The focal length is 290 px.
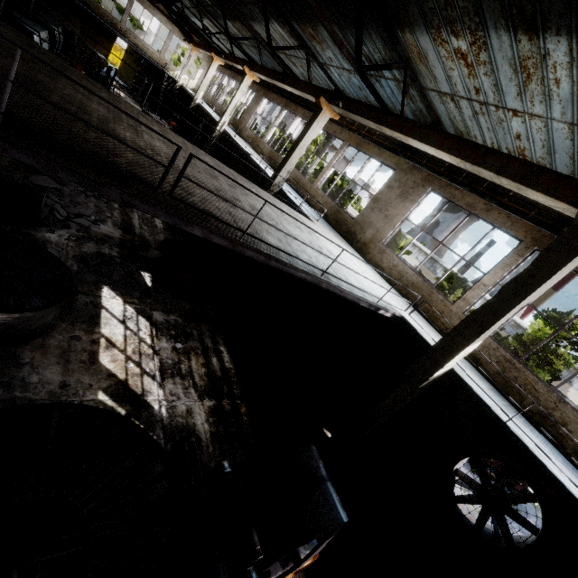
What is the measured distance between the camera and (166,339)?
748cm

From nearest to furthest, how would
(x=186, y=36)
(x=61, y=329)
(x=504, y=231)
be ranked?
(x=61, y=329), (x=504, y=231), (x=186, y=36)

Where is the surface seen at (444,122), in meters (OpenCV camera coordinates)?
(5.54, -5.93, 10.28)

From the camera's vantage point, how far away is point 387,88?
1120 centimetres

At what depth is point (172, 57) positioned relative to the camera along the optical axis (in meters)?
53.7

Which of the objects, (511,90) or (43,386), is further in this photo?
(511,90)

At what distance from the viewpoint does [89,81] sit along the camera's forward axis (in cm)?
573

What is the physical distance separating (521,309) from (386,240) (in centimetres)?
508

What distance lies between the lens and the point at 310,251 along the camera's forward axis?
651 cm

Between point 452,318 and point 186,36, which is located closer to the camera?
point 452,318

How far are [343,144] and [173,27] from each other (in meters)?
31.2

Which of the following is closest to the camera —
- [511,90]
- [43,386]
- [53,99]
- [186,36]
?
[53,99]

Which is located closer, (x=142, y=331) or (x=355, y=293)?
(x=355, y=293)

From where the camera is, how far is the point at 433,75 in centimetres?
842

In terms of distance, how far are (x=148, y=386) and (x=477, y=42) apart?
10296 mm

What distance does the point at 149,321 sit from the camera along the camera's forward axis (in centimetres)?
759

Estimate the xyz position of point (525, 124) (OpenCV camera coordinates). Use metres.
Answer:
(6.05, -4.22, 7.40)

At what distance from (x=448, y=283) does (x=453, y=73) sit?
20.0m

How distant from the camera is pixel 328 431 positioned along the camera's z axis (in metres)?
8.72

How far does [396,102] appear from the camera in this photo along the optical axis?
1176cm

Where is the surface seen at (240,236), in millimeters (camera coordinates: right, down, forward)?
(-711, -777, 4250)

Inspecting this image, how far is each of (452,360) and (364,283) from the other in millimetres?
2753

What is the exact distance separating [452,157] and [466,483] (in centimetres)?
866
